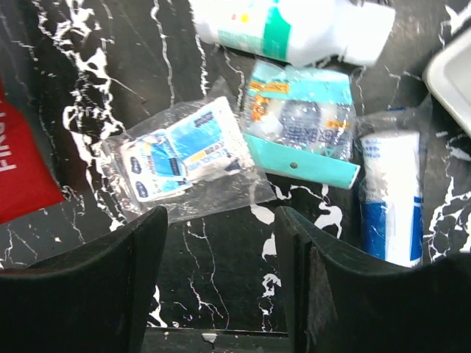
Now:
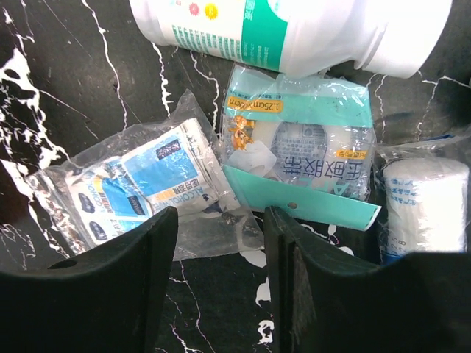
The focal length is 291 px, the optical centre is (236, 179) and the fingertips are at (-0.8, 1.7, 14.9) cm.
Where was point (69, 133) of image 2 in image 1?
[128, 111]
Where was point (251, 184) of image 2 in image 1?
[263, 148]
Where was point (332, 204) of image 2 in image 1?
[324, 165]
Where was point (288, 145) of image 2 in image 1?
[292, 118]
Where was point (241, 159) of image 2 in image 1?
[257, 129]
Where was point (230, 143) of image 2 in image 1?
[250, 118]
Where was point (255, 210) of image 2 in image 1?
[267, 171]
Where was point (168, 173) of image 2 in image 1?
[202, 137]
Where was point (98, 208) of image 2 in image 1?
[144, 169]
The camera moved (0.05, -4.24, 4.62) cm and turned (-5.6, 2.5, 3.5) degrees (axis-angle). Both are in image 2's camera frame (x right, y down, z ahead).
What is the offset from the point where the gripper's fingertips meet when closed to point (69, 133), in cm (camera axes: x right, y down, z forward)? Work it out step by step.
Match in image 1: (128, 111)
Lens distortion: small
Without the rotation = (128, 111) rotated by (5.6, -2.5, -3.5) degrees = (105, 86)
Parallax in y = 86 − 133 = -47 px
Pixels from centre = 86 − 179 = -93 px
Depth = (focal length × move down − pixels from centre × move ahead) / parallax = (291 × (-4.24) − (-93) × 4.62) / (-47) = (-1233.84 − (-429.66)) / (-47) = -804.18 / (-47) = 17.1 cm
Right of the camera = (x − centre x) × depth / focal length = (69 − 236) × 17.1 / 291 = -9.8 cm
Down from the camera = (y − centre y) × depth / focal length = (133 − 179) × 17.1 / 291 = -2.7 cm
Offset = (right, down, depth) − fingertips = (-9.8, -2.7, 17.1) − (-0.8, 1.7, 14.9) = (-9.0, -4.4, 2.2) cm
If I closed now, would that point be between the fingertips? no
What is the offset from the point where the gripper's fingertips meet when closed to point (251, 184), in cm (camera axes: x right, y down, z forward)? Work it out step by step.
Match in image 1: (263, 148)
Lens distortion: small
Without the rotation = (263, 148) rotated by (5.6, -2.5, -3.5) degrees = (248, 118)
Parallax in y = 118 − 184 = -66 px
Pixels from centre = 118 − 179 = -61 px
Depth = (focal length × move down − pixels from centre × move ahead) / parallax = (291 × (-4.24) − (-61) × 4.62) / (-66) = (-1233.84 − (-281.82)) / (-66) = -952.02 / (-66) = 14.4 cm
Right of the camera = (x − centre x) × depth / focal length = (251 − 236) × 14.4 / 291 = 0.7 cm
Down from the camera = (y − centre y) × depth / focal length = (184 − 179) × 14.4 / 291 = 0.2 cm
Offset = (right, down, depth) − fingertips = (0.7, 0.2, 14.4) − (-0.8, 1.7, 14.9) = (1.5, -1.5, -0.5) cm
If I closed now, would that point be between the fingertips? maybe
